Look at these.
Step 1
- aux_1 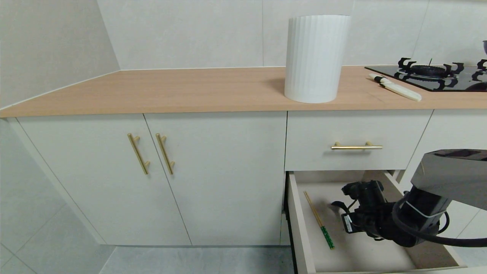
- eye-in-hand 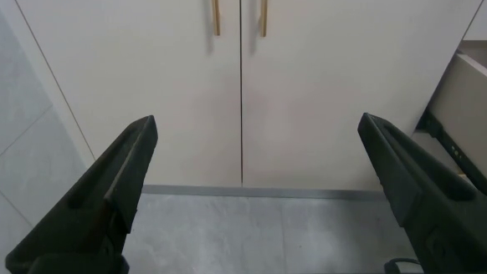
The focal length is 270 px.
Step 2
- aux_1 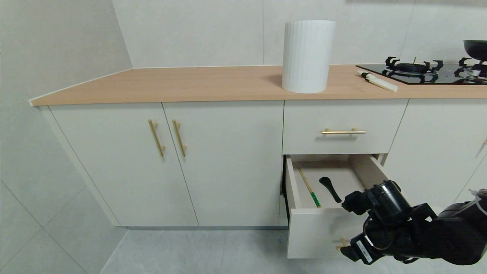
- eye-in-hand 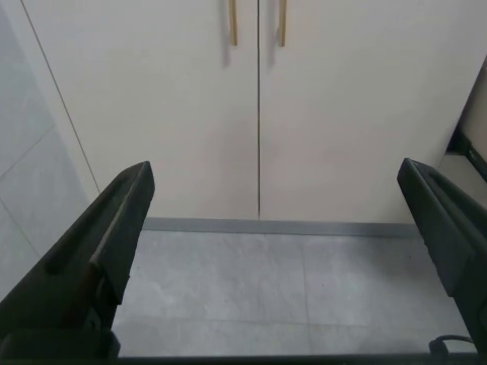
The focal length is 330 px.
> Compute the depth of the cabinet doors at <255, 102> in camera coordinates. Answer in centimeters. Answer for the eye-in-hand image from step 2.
approx. 65.9 cm
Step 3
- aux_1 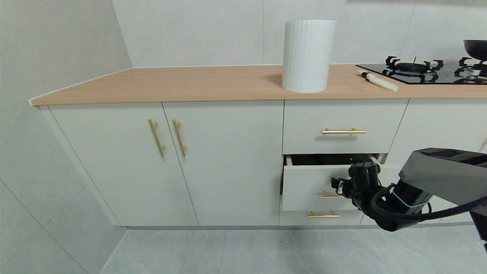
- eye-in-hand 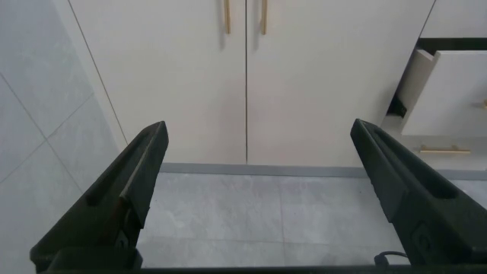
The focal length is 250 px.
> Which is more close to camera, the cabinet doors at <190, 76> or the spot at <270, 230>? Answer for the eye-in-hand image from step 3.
the cabinet doors at <190, 76>
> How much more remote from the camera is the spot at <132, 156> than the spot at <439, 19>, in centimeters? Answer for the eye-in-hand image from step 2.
approx. 22.6 cm
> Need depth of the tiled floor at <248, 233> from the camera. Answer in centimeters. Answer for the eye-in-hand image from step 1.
approx. 81.7 cm
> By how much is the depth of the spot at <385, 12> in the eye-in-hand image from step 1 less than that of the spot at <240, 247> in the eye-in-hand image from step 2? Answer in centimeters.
48.2 cm
